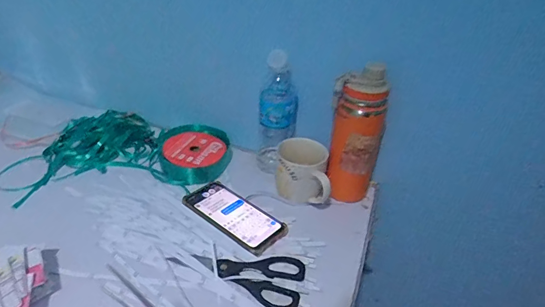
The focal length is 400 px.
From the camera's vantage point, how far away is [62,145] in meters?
0.74

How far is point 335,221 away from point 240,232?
16.4cm

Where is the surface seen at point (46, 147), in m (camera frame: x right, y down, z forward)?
(-0.435, -0.012, 0.750)

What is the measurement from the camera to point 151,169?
0.73 meters

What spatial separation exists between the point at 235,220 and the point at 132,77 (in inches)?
16.26

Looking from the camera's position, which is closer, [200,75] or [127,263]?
[127,263]

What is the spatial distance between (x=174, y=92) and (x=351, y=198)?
1.353 ft

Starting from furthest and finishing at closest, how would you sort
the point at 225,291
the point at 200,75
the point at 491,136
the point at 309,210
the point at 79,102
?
the point at 79,102 → the point at 200,75 → the point at 309,210 → the point at 491,136 → the point at 225,291

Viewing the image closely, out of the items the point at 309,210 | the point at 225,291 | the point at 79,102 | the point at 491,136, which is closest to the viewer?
the point at 225,291

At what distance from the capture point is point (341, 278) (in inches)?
22.11

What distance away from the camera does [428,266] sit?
2.600 ft

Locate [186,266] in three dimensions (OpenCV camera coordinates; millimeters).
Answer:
(-121, 158, 548)

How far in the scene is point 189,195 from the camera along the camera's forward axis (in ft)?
2.18

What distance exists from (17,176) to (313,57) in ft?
1.81

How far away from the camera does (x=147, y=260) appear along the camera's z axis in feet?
1.80

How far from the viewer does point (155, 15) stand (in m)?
0.72

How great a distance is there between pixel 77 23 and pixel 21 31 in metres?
0.17

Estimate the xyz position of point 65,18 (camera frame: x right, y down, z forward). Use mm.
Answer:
(-429, -280, 814)

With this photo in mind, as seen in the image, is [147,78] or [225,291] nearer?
[225,291]

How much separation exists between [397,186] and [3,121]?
0.81m

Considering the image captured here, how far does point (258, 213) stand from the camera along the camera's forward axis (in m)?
0.64

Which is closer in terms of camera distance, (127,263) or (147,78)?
(127,263)

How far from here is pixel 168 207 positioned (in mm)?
639
